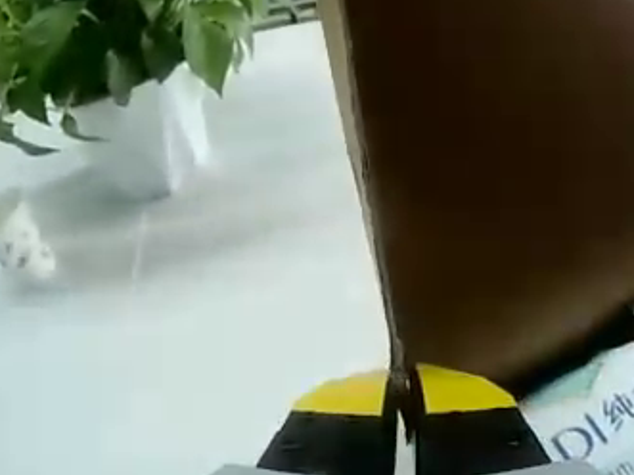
Guess how far pixel column 592, row 418 is from the lens.
13.3 centimeters
Find the distance between pixel column 232, row 14 and the camera.
32.5 centimeters
Work out how far pixel column 389, row 405 is from the camera's viewpoint.
9.7 centimeters
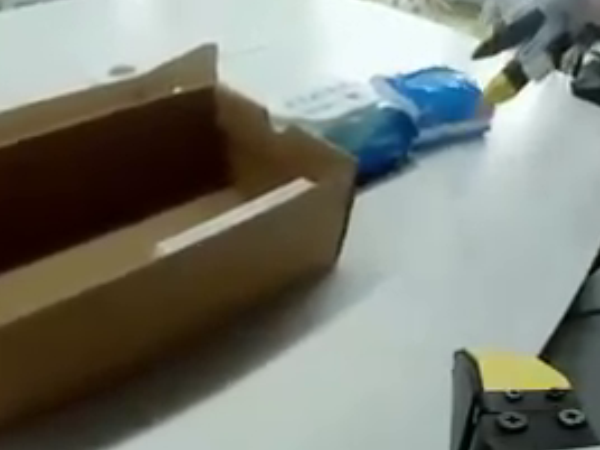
Guess how far pixel column 70, row 307 is from the lens.
19.1 centimeters
Find the distance between pixel column 540, row 260 and the camera.
38.0 centimeters
Work out how far pixel column 587, row 198 is from the camera's viewpoint.
46.4 centimeters
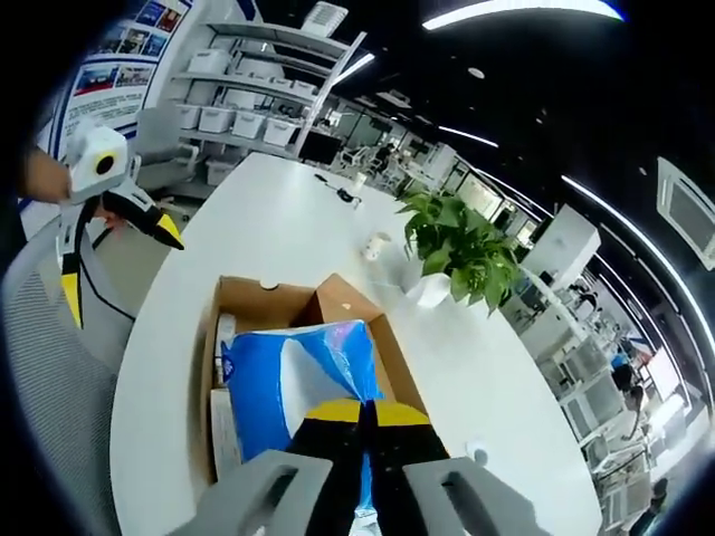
Guess how far pixel column 232, row 200 is from the lens.
62.3 centimeters
Find the distance between pixel column 446, row 134 and the camera.
528.8 centimeters
Work out how far pixel column 507, row 273 is from the camera's viewpoint.
51.8 centimeters
